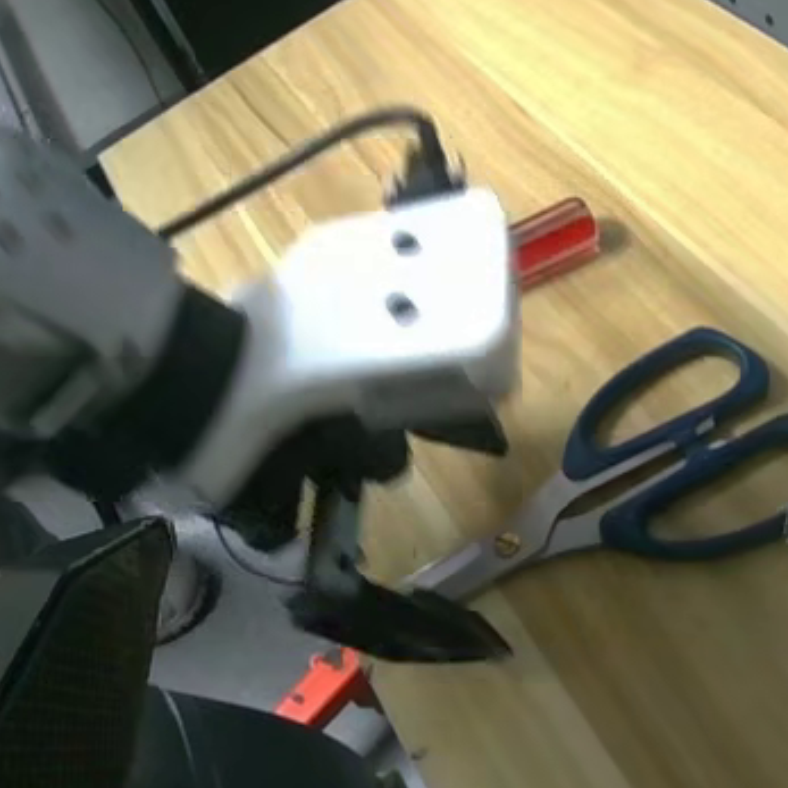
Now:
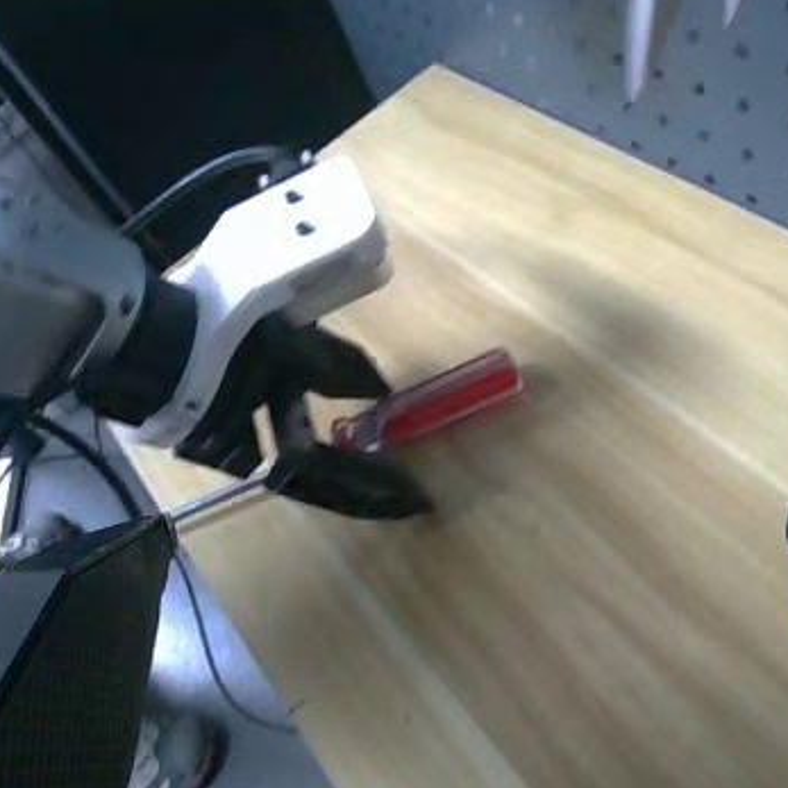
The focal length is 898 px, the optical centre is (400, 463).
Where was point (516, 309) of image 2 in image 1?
[578, 160]
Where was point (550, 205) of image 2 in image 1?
[629, 53]
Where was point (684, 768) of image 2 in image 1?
[685, 636]
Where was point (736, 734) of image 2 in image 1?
[743, 609]
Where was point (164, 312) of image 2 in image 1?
moved
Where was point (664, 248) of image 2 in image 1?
[744, 112]
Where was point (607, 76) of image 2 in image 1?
out of view
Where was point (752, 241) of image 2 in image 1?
out of view
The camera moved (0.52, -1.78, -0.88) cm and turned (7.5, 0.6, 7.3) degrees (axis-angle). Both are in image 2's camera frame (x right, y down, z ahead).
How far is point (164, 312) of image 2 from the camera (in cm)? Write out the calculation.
Same point in image 1: it moved, so can't triangulate
Depth by eye ~ 29.5 cm
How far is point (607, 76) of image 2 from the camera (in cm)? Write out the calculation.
Same point in image 1: out of view, so can't triangulate
Depth by eye ~ 40.9 cm
